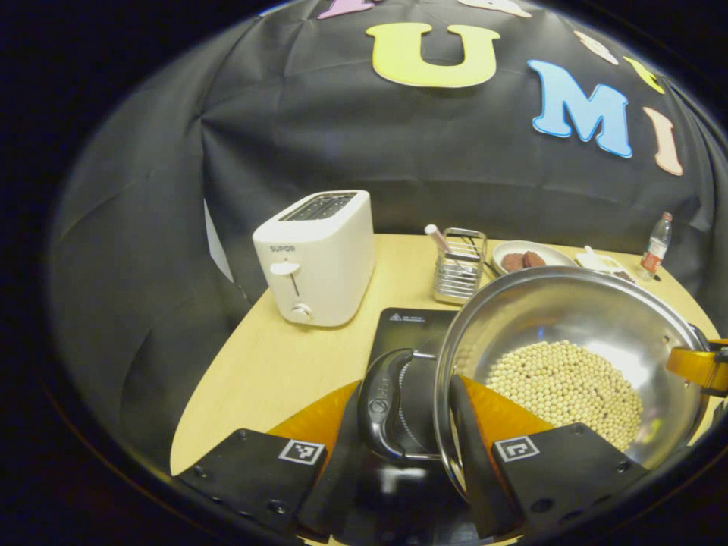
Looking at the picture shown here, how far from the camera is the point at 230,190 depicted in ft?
2.113

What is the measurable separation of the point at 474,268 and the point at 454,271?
35 millimetres

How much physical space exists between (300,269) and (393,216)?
38.9 centimetres

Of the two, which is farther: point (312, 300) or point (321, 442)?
point (312, 300)

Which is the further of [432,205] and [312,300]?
[432,205]

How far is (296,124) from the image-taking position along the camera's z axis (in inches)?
20.03

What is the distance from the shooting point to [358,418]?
9.6 centimetres

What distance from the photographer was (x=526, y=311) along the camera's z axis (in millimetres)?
201

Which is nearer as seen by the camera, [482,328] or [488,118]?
[482,328]

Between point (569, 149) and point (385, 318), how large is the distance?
0.657 m

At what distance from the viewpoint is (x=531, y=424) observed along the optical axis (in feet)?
0.207

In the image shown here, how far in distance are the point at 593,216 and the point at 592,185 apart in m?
0.111

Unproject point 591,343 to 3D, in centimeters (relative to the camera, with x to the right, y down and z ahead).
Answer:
(25.2, 9.2, 17.1)

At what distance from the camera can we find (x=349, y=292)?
1.187ft

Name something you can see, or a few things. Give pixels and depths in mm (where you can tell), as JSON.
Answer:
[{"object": "black induction cooktop", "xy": [409, 322], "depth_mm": 310}, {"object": "white toaster", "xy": [318, 258], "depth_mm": 294}, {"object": "steel pot", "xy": [572, 318], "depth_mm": 191}, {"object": "wire rack", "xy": [460, 265]}]

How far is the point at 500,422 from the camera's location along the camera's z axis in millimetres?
72

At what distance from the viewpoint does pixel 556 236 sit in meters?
0.534

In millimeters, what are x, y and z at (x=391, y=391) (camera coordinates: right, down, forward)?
(12, 68, 108)
